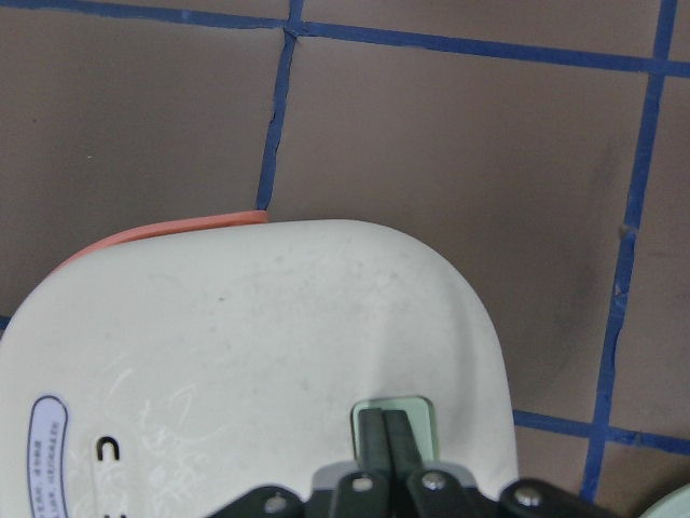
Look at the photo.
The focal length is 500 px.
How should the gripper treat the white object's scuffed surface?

Touch it gently and avoid dragging the metal parts across it, so it doesn't get scratched further.

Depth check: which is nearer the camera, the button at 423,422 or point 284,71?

The button at 423,422

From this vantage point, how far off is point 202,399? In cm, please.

15.9 centimeters

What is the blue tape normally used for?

Masking or marking out areas

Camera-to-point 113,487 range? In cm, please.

16.3 centimeters

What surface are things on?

A brown surface with a grid of blue tape

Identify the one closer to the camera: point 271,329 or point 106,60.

Point 271,329

